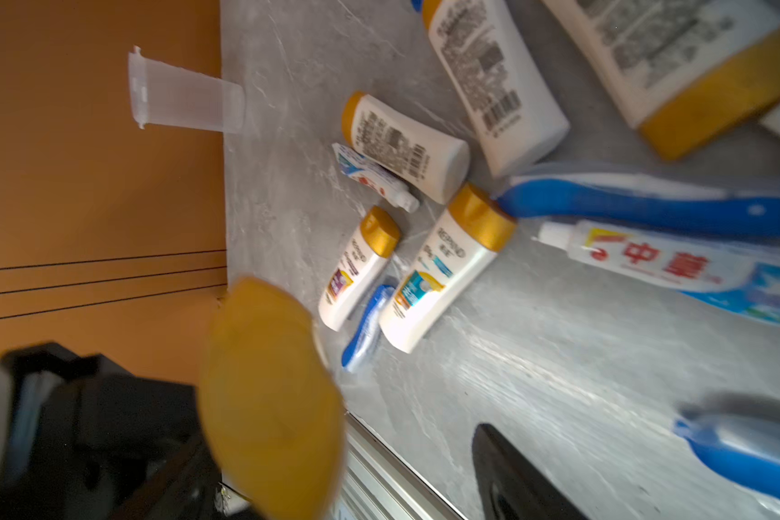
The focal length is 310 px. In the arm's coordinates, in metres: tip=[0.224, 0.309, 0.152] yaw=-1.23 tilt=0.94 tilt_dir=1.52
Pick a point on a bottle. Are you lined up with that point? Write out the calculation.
Bottle: pixel (472, 232)
Spot straight below the gripper: (534, 334)
Error right in the image ≈ -0.030 m
Error up in the image ≈ 0.056 m
Image right, in the arm's axes = (cos(yaw), sin(yaw)) = (cos(-1.23), sin(-1.23)) = (0.334, -0.942)
Image up, in the arm's axes = (-sin(yaw), cos(yaw)) = (0.942, 0.334)
Move = error right × image right + error up × image up = -0.030 × (0.334, -0.942) + 0.056 × (0.942, 0.334) = (0.043, 0.047) m
Target = tip + move = (0.224, 0.309) + (0.043, 0.047) = (0.267, 0.356) m
Distance to move = √(0.043² + 0.047²) = 0.064 m
Lined up (within 0.02 m)? 0.064 ≥ 0.02, so no
